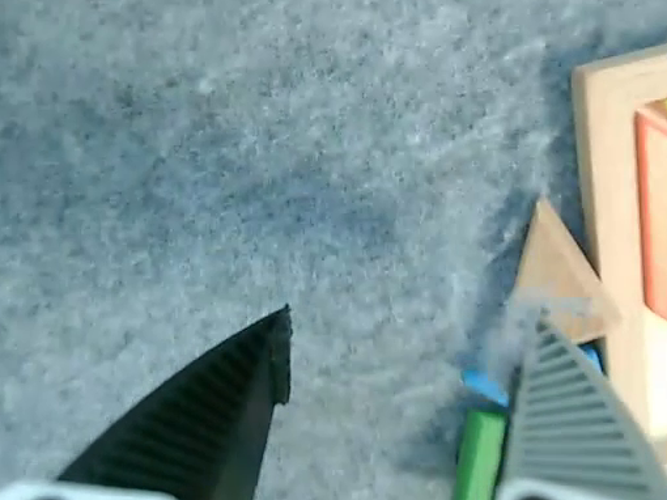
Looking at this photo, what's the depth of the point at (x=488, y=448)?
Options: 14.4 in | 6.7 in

6.7 in

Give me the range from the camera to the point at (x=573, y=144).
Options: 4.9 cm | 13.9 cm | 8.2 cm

13.9 cm

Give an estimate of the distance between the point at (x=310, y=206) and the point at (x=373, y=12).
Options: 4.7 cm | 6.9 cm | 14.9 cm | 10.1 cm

4.7 cm

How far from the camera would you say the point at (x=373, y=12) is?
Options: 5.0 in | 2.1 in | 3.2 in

5.0 in

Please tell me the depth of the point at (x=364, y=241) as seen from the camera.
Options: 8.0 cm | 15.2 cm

15.2 cm

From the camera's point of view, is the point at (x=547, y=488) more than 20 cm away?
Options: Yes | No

No

